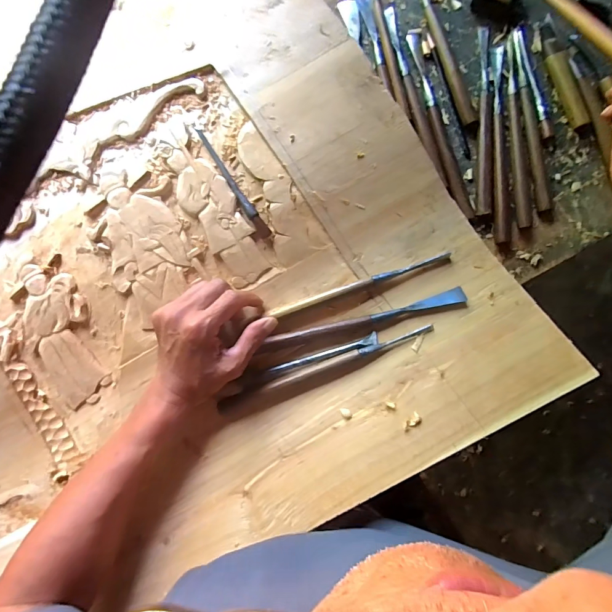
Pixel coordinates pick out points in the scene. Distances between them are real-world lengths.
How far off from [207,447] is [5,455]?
25.0 centimetres

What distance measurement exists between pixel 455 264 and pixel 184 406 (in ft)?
1.110

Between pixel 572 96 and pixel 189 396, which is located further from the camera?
pixel 572 96

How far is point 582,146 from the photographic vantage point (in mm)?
461

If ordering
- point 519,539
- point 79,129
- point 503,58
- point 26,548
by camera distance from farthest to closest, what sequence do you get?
point 519,539
point 503,58
point 79,129
point 26,548

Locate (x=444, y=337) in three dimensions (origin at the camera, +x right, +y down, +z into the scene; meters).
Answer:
(0.155, 0.035, 0.412)

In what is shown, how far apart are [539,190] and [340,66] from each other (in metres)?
0.280

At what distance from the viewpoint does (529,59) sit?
472mm

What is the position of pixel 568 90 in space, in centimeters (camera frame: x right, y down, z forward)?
(32.3, -26.5, 45.3)

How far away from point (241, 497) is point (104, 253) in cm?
31.6

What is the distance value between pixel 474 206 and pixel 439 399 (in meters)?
0.239

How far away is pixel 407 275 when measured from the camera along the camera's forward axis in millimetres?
422

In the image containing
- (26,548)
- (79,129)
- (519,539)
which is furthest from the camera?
(519,539)

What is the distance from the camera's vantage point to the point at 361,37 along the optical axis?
487mm

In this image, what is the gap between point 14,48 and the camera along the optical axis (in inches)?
50.47

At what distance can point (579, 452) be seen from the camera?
882mm

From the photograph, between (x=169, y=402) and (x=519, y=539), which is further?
(x=519, y=539)

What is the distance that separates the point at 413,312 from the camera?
0.424 meters

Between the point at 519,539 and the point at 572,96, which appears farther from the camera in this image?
the point at 519,539

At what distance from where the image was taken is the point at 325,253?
43.3cm

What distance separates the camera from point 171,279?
1.395 feet

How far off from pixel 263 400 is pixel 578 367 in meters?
0.334

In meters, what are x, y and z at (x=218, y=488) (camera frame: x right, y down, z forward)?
(-0.098, 0.206, 0.415)
